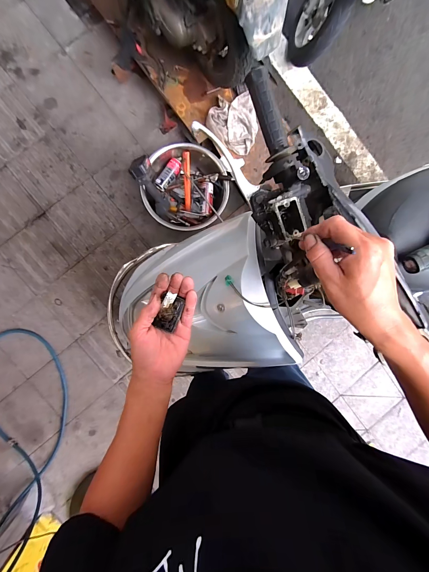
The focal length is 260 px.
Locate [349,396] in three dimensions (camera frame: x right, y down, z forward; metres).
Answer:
(0.761, 0.620, 1.438)

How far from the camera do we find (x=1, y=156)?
1248 mm

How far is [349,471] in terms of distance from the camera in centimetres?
24.2

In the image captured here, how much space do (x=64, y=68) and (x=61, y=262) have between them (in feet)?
3.149

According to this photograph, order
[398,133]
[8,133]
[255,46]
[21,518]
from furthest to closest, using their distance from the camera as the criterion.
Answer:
[398,133] → [8,133] → [21,518] → [255,46]

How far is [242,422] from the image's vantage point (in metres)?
0.338

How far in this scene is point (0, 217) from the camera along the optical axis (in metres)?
1.224

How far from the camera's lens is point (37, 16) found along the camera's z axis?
4.079 feet

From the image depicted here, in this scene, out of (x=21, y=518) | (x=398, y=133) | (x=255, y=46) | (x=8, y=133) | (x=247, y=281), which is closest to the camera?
(x=247, y=281)

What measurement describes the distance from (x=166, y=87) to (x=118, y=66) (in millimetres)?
259

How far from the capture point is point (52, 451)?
1255 millimetres

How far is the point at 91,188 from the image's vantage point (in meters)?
1.297

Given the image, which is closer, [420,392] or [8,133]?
[420,392]

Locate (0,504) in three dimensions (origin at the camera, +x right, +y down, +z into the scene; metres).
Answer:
(-1.018, 1.040, 1.218)

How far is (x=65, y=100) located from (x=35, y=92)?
141 mm

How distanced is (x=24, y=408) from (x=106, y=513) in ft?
4.178

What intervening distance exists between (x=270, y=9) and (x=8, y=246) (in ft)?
4.649

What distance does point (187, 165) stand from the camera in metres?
1.251

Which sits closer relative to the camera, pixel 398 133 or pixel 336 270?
pixel 336 270

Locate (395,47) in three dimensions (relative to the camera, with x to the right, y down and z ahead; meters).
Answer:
(0.995, -1.309, 1.408)

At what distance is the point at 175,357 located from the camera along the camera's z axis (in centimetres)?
37.0

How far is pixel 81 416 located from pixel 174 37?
1.707 m

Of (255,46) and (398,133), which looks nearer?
(255,46)
